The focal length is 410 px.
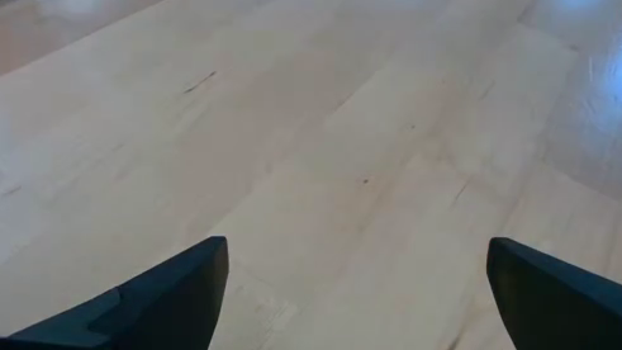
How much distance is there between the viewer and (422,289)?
155 millimetres

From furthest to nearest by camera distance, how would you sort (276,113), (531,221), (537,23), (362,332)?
(537,23)
(276,113)
(531,221)
(362,332)

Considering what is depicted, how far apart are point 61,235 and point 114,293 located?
0.331ft

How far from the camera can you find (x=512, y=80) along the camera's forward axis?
0.246 metres

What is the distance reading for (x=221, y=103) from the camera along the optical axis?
0.207 m

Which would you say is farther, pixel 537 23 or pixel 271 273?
pixel 537 23

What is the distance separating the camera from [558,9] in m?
0.308

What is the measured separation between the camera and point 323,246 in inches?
6.40

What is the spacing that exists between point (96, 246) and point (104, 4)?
0.167m

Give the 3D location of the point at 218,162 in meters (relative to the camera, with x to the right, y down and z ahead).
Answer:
(-0.041, -0.005, 0.183)

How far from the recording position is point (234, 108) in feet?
0.675

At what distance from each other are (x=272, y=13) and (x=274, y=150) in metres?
0.115

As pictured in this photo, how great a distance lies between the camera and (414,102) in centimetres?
22.3

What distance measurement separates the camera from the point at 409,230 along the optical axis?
0.172 meters

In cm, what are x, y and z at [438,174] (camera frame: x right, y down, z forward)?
(6.0, 0.0, 19.3)

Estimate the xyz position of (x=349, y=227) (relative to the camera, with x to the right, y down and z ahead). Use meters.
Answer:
(0.016, 0.022, 0.169)

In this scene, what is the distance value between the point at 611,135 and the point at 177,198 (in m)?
0.231

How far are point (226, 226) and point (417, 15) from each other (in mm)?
203

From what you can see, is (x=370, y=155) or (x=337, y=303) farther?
(x=370, y=155)

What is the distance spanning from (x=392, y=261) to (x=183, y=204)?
8.7 cm

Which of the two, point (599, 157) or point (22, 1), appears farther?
point (22, 1)

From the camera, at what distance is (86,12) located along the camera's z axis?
24.2 centimetres

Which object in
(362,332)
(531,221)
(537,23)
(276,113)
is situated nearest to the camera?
(362,332)
